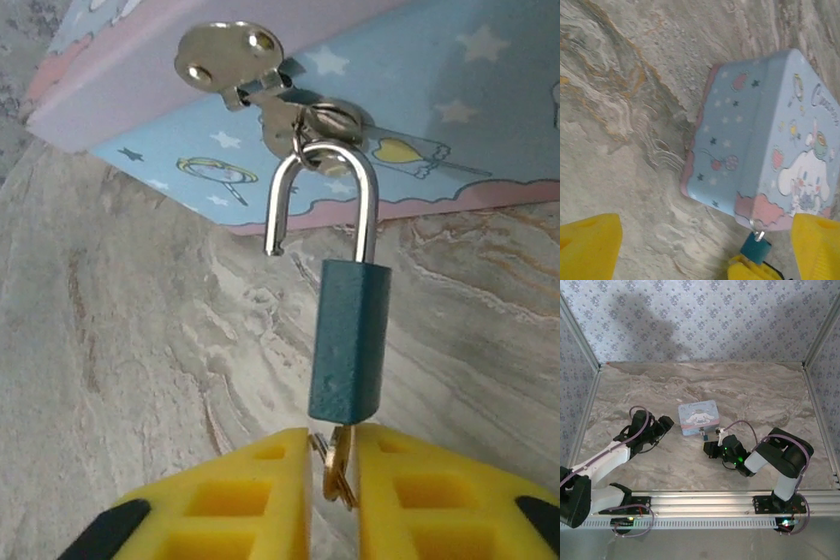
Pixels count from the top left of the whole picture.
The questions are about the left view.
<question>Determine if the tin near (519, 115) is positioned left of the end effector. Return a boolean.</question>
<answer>false</answer>
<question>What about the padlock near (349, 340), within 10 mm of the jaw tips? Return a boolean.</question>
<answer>false</answer>
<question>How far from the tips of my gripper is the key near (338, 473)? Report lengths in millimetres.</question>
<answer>It measures 13 mm.</answer>
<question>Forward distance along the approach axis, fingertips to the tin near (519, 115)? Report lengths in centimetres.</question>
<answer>Roughly 1.3 cm ahead of the tips.</answer>
